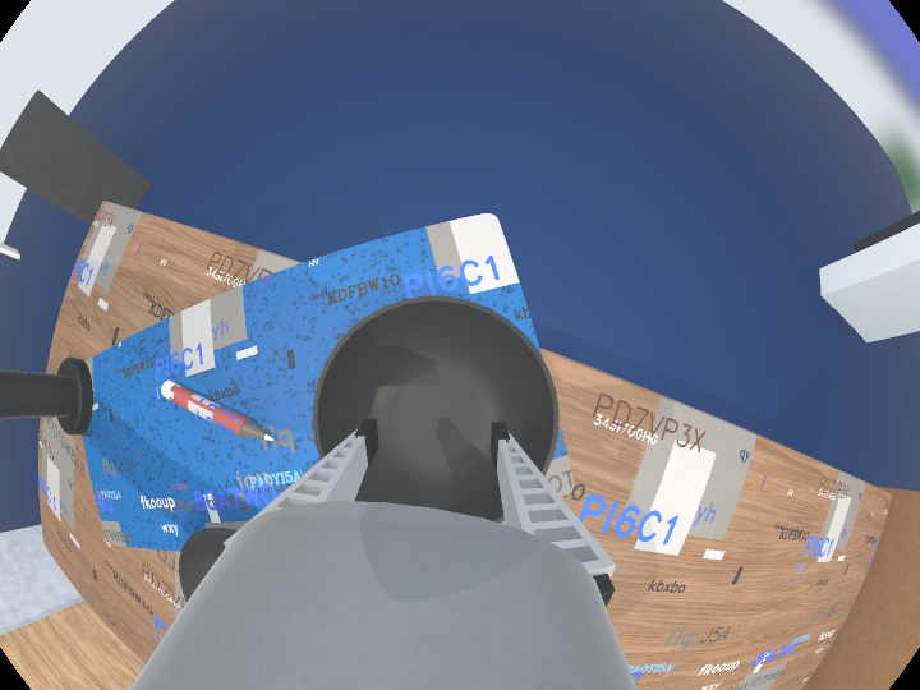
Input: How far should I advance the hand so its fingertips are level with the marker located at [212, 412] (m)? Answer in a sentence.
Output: Projected onto the approach axis, the distance from the fingertips to the marker located at [212, 412] comes to 0.055 m.
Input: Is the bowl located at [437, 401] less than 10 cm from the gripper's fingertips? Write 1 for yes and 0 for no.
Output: 1
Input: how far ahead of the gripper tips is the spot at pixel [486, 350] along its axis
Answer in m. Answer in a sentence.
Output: In the gripper's forward direction, the gap from the tips to the spot at pixel [486, 350] measures 0.072 m.
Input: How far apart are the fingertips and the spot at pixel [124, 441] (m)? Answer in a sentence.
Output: From the end effector fingertips to the spot at pixel [124, 441] it is 0.331 m.
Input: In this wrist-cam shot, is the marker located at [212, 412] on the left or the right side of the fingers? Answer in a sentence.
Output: The marker located at [212, 412] is positioned to the gripper's left.
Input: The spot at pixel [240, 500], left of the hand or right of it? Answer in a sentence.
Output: Relative to the end effector, the spot at pixel [240, 500] falls on the left.
